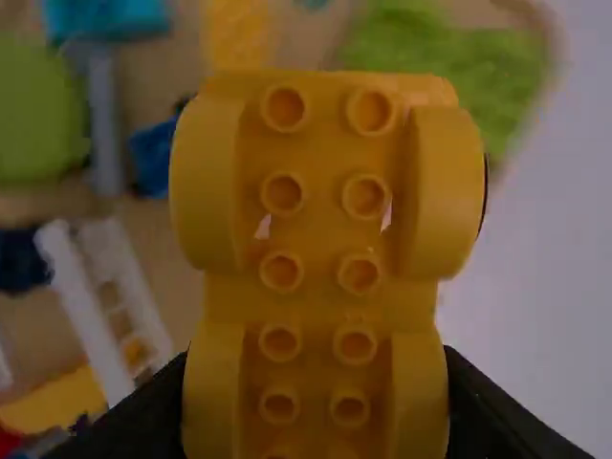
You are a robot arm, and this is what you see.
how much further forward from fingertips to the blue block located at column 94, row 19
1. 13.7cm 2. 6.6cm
1
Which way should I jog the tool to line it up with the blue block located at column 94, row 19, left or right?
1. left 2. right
1
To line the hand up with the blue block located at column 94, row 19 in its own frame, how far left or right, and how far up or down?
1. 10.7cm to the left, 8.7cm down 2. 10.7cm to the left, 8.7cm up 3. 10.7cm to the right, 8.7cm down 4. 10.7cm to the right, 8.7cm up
2
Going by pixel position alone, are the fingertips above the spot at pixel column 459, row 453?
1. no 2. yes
2
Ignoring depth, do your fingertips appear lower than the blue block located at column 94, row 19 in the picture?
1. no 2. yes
2
